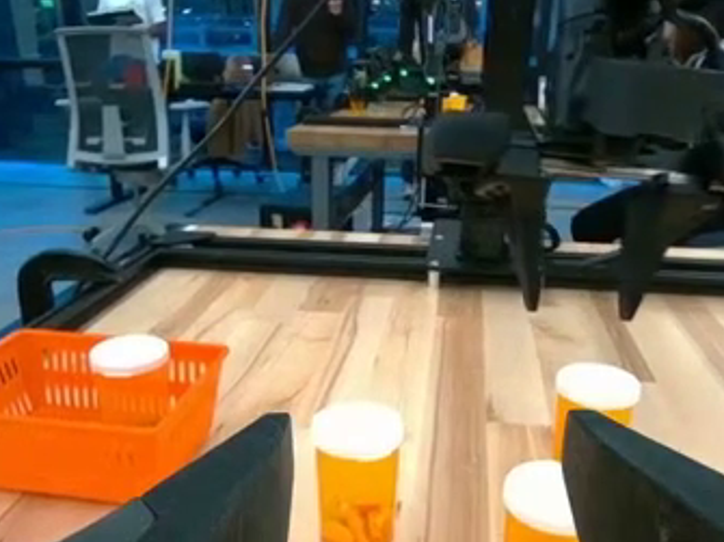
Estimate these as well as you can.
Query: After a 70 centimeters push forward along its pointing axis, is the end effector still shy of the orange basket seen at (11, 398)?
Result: No
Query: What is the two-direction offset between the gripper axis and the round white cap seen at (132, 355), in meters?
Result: left 0.152; down 0.104
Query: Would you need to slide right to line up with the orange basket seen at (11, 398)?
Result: No
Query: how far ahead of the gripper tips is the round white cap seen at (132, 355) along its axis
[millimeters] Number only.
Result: 286
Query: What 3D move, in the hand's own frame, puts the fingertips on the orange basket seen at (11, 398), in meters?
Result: left 0.244; down 0.144; forward 0.310
